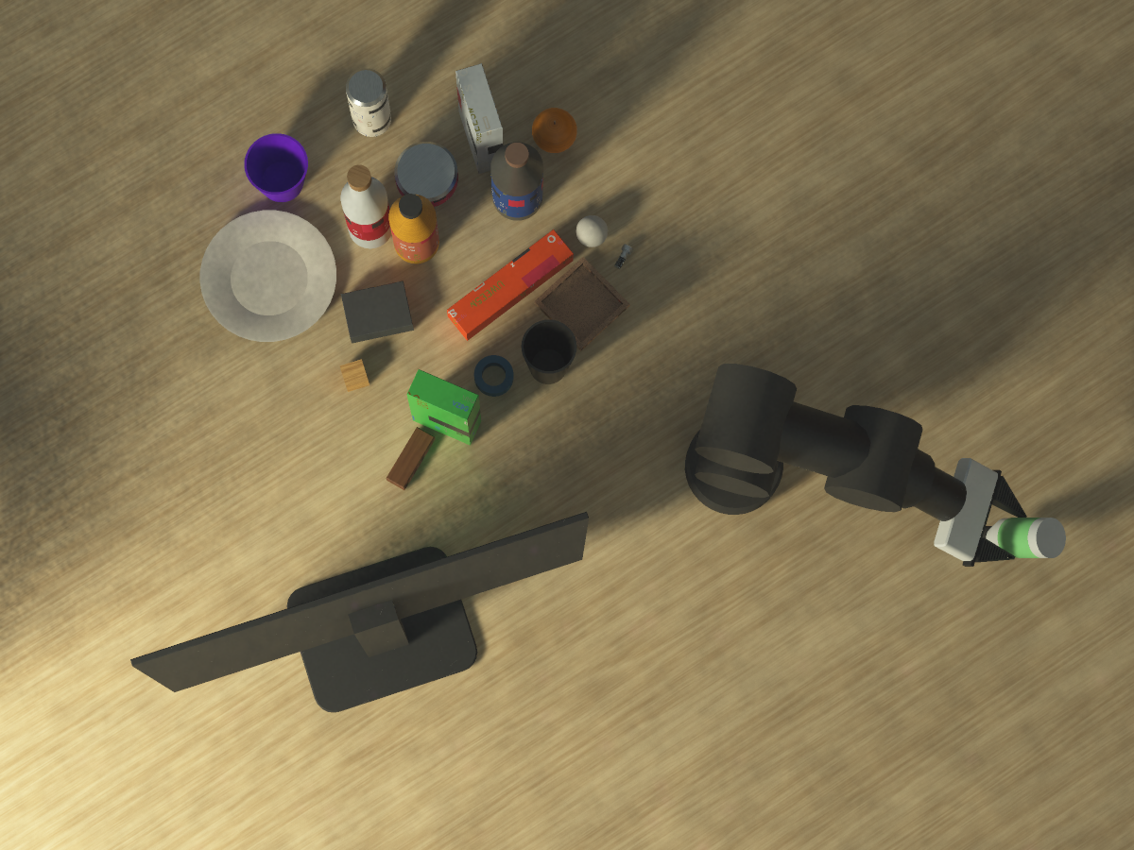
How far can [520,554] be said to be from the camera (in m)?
2.875

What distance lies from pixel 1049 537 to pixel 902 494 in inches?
9.22

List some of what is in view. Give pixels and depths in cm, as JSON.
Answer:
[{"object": "plate", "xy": [267, 276], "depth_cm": 323.9}, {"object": "monitor", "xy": [374, 620], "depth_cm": 287.3}]

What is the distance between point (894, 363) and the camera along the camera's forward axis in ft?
10.609

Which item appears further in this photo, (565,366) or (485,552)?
(565,366)

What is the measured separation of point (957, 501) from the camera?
301.7 cm

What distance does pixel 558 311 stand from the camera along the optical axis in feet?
10.621

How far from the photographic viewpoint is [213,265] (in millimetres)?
3231

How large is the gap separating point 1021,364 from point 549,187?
0.678 metres

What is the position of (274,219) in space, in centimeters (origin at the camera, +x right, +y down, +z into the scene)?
(-39.3, -27.6, 324.4)

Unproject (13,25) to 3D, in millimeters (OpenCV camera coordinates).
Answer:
(-758, -548, 3308)

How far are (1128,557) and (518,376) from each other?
842mm

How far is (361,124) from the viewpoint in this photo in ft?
10.608

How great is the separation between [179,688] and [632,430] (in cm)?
68.3

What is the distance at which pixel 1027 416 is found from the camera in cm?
322.2

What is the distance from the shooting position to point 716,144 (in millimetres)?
3290

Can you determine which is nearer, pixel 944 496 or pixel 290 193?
pixel 944 496
